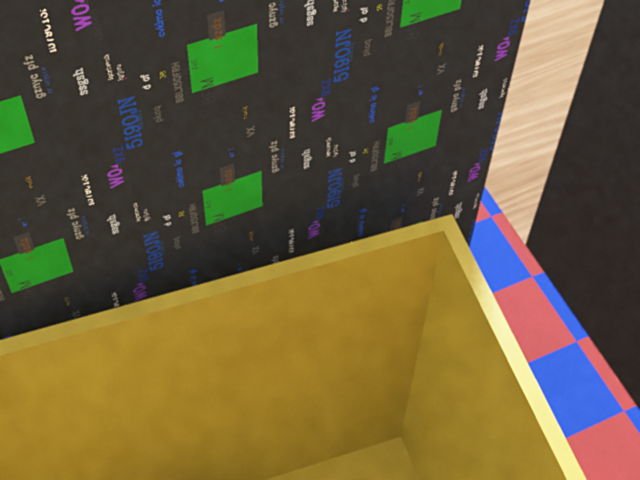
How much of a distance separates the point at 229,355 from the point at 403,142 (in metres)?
0.10

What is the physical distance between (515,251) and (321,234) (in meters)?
0.20

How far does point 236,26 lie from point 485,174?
0.15 meters

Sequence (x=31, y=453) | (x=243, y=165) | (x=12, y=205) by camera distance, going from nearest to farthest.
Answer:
(x=12, y=205), (x=243, y=165), (x=31, y=453)

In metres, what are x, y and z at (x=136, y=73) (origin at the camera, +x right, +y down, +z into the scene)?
(-0.048, -0.044, 0.291)

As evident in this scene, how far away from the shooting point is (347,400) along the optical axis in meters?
0.45

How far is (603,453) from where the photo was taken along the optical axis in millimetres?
508

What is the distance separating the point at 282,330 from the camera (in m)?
0.39

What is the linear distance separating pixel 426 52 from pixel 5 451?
201mm

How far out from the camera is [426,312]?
1.357 feet

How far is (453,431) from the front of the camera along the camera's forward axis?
421mm

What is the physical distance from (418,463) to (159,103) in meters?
0.24

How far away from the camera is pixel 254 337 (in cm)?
38.4

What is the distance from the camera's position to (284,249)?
1.287 feet

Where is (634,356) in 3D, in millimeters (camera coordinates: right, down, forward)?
(292, 108, 1030)

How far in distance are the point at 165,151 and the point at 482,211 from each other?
292 millimetres

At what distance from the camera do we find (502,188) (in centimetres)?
164.9

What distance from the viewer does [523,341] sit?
0.54 m

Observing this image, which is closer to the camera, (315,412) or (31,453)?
(31,453)

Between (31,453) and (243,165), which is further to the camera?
(31,453)

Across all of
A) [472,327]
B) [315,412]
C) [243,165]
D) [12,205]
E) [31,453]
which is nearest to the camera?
[12,205]

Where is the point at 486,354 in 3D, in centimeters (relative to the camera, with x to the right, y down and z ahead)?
(5.4, 3.7, 36.0)
